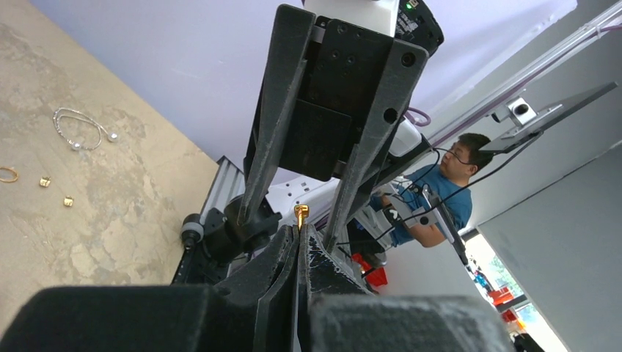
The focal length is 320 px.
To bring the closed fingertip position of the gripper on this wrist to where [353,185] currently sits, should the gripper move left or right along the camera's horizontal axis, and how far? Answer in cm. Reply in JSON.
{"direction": "right", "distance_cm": 2.6}

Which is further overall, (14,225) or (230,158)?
(230,158)

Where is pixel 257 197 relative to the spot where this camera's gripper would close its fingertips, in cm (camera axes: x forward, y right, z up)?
(0.4, -2.1, 1.6)

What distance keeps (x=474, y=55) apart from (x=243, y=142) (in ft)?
1.999

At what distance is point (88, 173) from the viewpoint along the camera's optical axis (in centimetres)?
45.6

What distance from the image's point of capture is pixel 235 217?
494mm

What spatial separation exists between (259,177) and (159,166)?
51.1cm

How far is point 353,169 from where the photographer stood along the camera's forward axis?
0.528 feet

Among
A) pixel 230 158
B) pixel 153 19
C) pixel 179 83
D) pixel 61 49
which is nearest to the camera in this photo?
pixel 61 49

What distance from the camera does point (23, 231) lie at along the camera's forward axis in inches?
13.71

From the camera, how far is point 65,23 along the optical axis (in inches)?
23.98

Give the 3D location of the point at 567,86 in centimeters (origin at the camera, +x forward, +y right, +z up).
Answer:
(235.1, 190.0, 70.0)

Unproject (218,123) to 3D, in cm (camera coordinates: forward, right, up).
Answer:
(74.8, -23.2, 13.2)

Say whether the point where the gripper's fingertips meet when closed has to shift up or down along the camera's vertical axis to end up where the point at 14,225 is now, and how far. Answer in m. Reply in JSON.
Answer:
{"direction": "down", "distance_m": 0.026}

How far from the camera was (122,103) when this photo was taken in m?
0.610

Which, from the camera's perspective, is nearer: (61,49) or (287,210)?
(287,210)

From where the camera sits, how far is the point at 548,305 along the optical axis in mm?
2336

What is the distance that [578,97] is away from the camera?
2.008 feet

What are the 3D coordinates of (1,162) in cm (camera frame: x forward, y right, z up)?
(37.1, -37.4, 2.0)

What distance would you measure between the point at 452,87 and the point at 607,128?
2886mm

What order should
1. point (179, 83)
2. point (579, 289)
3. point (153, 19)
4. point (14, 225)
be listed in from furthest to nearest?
point (579, 289) > point (179, 83) > point (153, 19) > point (14, 225)

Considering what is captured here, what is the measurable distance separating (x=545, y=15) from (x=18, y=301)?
3.543ft

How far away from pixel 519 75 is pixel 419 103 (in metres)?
0.224

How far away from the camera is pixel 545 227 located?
270.9cm

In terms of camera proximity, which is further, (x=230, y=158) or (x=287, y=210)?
(x=230, y=158)

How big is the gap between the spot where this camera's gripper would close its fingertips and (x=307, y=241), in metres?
0.033

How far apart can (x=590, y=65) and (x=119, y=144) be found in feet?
9.938
